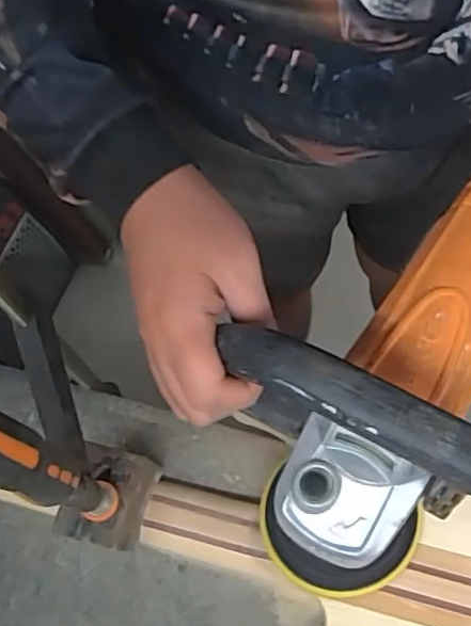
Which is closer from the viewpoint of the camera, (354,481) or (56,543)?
(354,481)

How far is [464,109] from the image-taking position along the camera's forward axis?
42.3 cm

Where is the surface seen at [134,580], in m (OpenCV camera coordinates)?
(-0.081, 0.215, 0.491)

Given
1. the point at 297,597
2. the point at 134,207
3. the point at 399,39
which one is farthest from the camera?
the point at 297,597

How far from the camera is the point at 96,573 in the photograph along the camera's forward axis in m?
0.499

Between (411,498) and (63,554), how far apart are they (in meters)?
0.298

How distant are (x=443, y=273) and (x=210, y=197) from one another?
15.0 cm

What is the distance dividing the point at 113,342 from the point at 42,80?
1145mm

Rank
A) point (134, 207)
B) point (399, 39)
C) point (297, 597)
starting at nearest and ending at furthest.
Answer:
point (399, 39)
point (134, 207)
point (297, 597)

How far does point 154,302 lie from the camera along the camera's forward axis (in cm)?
36.0

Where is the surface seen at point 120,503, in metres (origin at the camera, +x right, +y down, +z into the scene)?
(-0.082, 0.139, 0.453)

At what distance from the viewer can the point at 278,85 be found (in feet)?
1.295

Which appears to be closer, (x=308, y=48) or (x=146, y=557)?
(x=308, y=48)

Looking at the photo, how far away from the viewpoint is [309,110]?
0.404 meters

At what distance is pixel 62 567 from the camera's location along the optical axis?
0.503 m

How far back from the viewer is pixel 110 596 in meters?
0.489

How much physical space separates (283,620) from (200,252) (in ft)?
0.973

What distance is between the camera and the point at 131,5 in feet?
1.380

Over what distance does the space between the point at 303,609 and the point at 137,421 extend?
0.697 feet

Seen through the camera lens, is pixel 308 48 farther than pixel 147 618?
No

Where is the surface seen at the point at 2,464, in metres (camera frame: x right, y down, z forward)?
(-0.105, 0.071, 0.297)

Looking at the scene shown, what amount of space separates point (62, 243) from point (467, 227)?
1.196 metres

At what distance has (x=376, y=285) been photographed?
1021 mm
